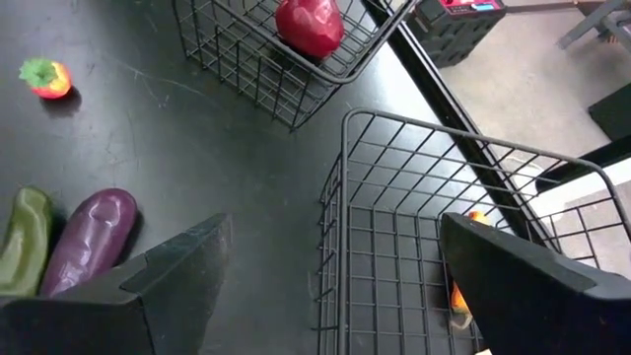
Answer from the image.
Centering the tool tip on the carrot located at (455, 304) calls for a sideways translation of one hundred thirty-one millimetres to the right.
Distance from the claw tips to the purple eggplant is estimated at two hundred twenty-two millimetres.
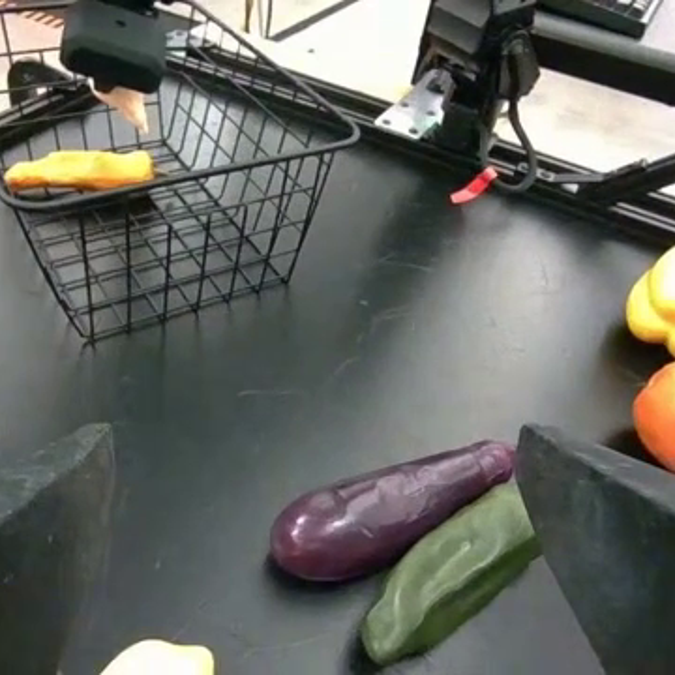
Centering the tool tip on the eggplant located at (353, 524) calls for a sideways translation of thirty-two millimetres to the right.
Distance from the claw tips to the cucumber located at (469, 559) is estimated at two hundred twelve millimetres.
